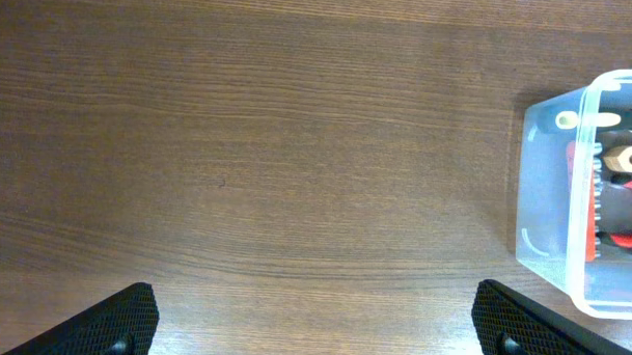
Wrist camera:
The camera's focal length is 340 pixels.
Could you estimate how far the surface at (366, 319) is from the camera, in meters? That's 0.352 meters.
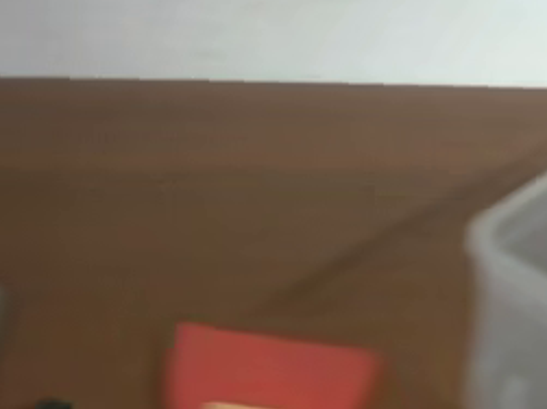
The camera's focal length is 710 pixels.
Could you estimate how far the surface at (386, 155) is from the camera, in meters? That's 0.518 meters.
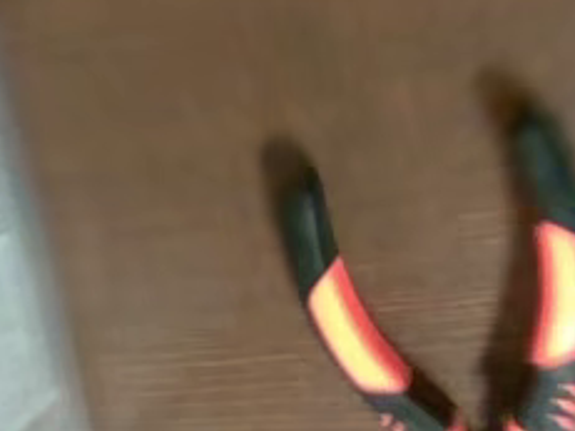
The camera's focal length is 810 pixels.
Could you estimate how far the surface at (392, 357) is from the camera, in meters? That's 0.225 meters.
